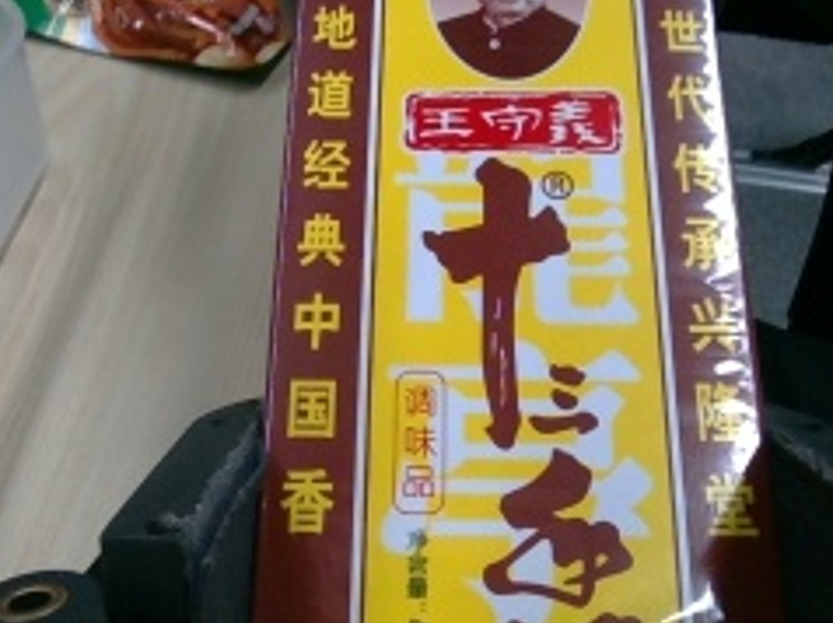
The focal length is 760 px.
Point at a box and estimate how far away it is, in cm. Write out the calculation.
Location: (516, 502)
Edge pixels: (274, 334), (750, 334)
Size in pixels = 750 - 274 = 476 px
Actual size ≈ 5.4 cm
Distance = focal length * actual size / size in pixels = 760 * 5.4 / 476 = 8.6 cm
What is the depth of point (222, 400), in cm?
21.2
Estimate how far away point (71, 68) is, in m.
0.298
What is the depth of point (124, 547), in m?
0.063
